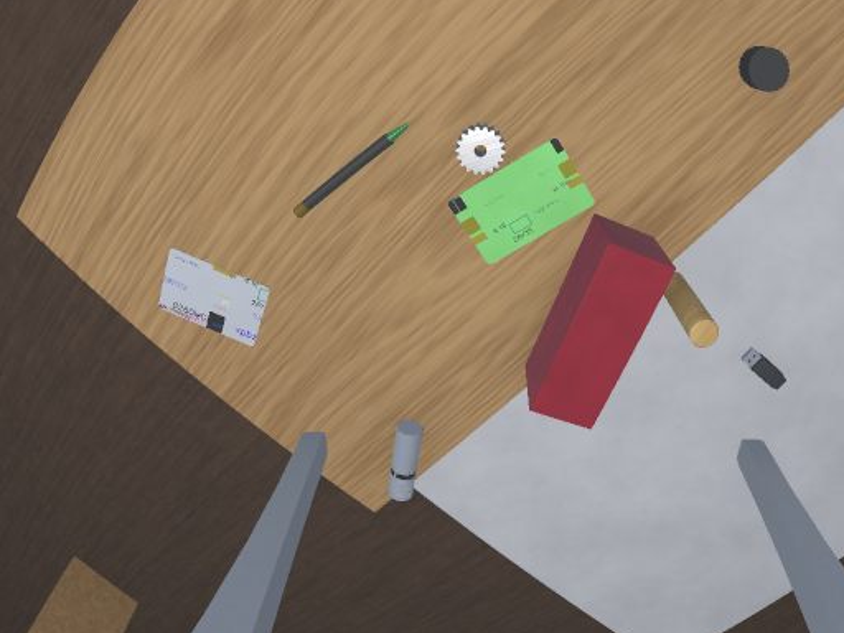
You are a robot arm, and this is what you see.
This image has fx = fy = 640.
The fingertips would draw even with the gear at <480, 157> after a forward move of 11.8 inches.
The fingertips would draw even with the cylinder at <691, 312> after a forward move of 9.9 inches.
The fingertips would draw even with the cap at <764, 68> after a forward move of 12.0 inches.
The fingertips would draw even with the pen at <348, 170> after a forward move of 12.2 inches.
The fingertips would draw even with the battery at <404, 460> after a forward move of 11.6 inches.
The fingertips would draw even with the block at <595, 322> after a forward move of 10.1 inches.
